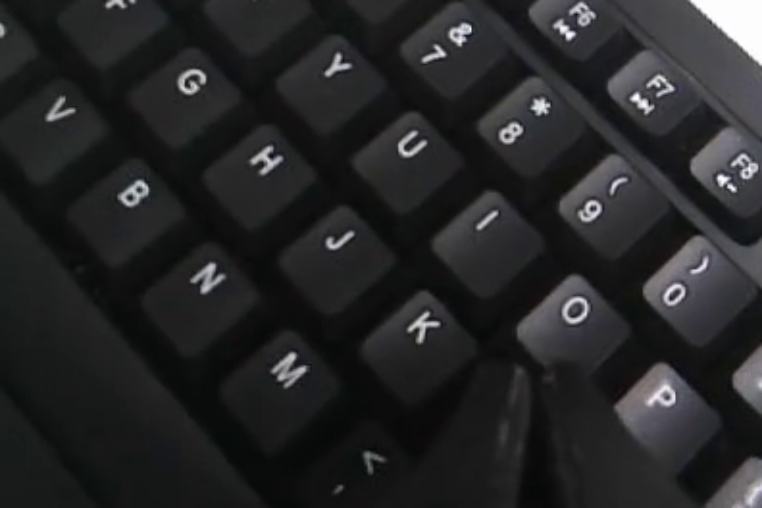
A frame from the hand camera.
Sideways adjustment for the keyboard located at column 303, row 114?
left: 3.7 centimeters
How much farther forward along the tool axis is the keyboard than the fingertips?
approx. 5.3 centimeters
If I want the jaws centered on the keyboard vertically in the wrist view, how far up or down do I go?
up: 3.4 centimeters
